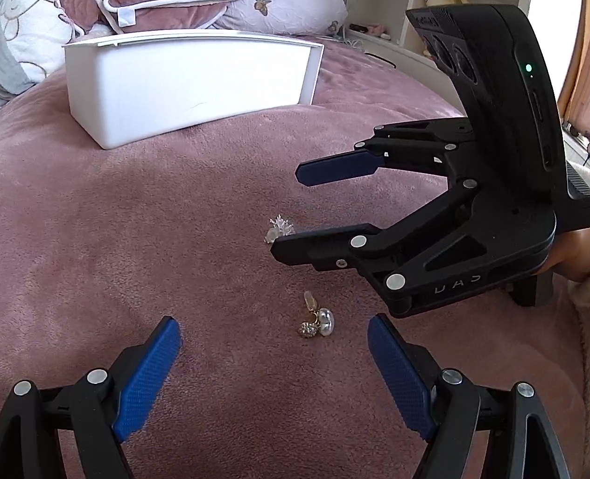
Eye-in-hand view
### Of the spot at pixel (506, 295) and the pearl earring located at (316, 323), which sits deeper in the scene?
The spot at pixel (506, 295)

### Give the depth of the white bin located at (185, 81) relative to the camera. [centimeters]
22 centimeters

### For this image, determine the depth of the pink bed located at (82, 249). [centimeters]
13 centimeters

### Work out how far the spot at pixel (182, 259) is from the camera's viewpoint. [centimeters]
15 centimeters

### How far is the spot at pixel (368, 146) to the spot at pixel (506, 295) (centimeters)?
15 centimeters

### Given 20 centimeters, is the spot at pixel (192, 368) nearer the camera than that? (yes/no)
Yes

